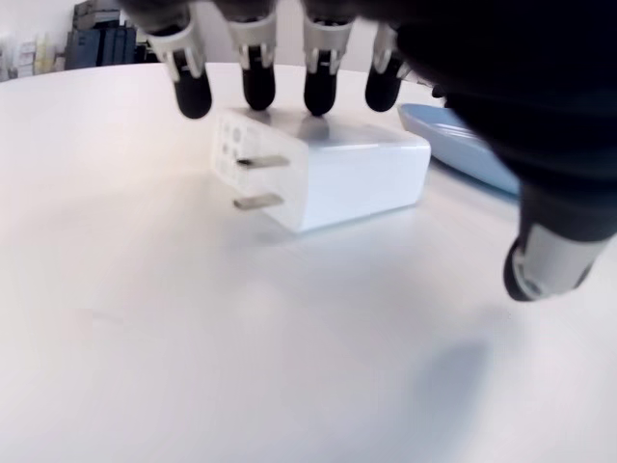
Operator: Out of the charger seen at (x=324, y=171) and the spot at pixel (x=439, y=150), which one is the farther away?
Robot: the spot at pixel (x=439, y=150)
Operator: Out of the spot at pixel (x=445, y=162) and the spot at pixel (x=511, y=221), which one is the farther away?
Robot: the spot at pixel (x=445, y=162)
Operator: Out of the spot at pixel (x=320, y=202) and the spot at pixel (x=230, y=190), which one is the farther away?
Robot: the spot at pixel (x=230, y=190)
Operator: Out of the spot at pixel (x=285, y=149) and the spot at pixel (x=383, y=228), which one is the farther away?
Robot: the spot at pixel (x=383, y=228)
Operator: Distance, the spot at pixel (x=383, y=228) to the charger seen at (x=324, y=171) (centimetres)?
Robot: about 3.7 cm
